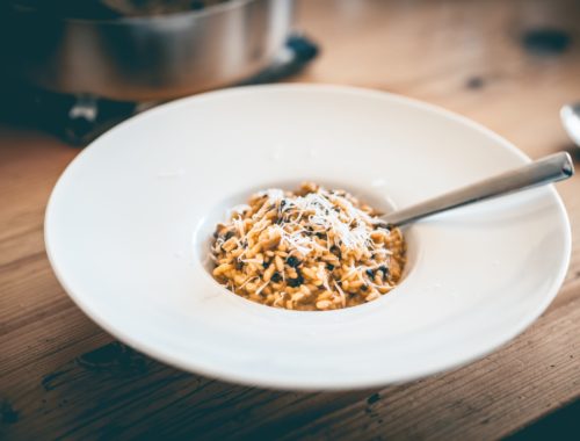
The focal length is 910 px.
From the plate rim at [303, 384] to the risotto at [306, 250] it is 114 mm.
In camera coordinates, the plate rim has a depth of 402 mm.
Comparing the risotto with the spot at pixel [310, 101], the nearer to the camera is the risotto.
The vector from the spot at pixel [227, 105] to the metal spoon at [491, 187] has a length of 188 mm.
Looking through the camera, the metal spoon at [491, 187] is about 511 mm away.
Straight-line distance, the spot at pixel [310, 101] to the spot at pixel [392, 195]: 96 mm.
The spot at pixel [227, 105] has a depth from the camera of 603 mm.
